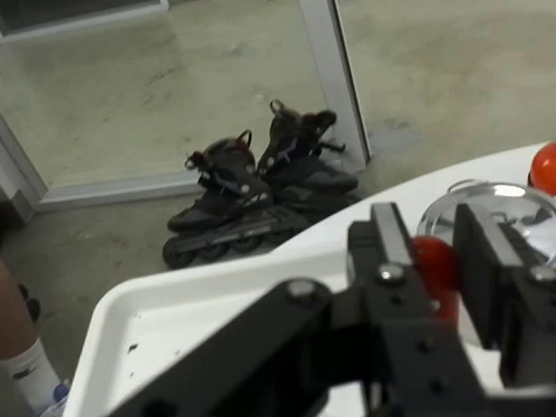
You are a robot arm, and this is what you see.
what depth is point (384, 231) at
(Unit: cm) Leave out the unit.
15.1

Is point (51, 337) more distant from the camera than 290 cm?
No

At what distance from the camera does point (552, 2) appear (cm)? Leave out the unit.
203.6

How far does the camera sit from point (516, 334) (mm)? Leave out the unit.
131

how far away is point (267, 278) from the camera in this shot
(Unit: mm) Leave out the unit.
504

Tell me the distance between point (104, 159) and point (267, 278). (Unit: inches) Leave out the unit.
61.8

